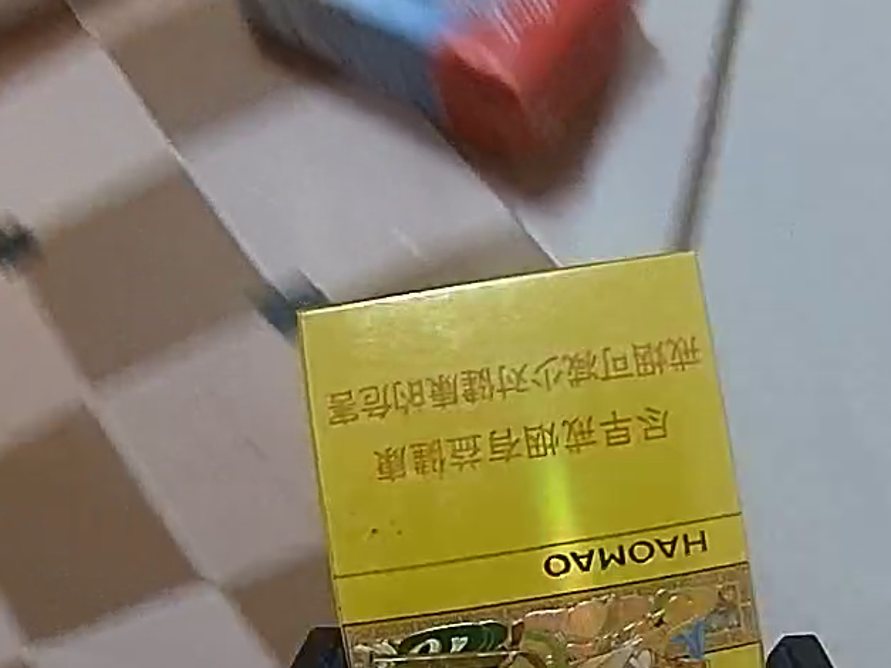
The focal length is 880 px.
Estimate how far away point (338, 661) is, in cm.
10.9
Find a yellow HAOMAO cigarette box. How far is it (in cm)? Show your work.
Pixel: (540, 542)
Edge pixels: (349, 663), (752, 596)
Span in pixels = √((752 − 349)² + (663 − 596)²) = 409 px
Real span ≈ 5.4 cm
Distance = focal length × real span ÷ span in pixels = 880 × 5.4 ÷ 409 = 11.6 cm
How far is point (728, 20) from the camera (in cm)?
20.3
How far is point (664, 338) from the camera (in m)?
0.119
